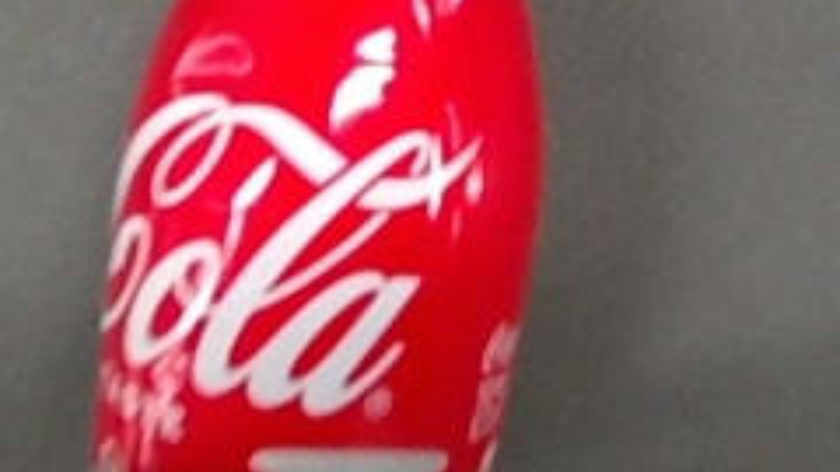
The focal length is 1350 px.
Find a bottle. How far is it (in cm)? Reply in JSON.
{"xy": [330, 169], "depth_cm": 14.7}
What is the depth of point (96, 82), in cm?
19.4
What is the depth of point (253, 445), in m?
0.149
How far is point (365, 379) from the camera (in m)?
0.149
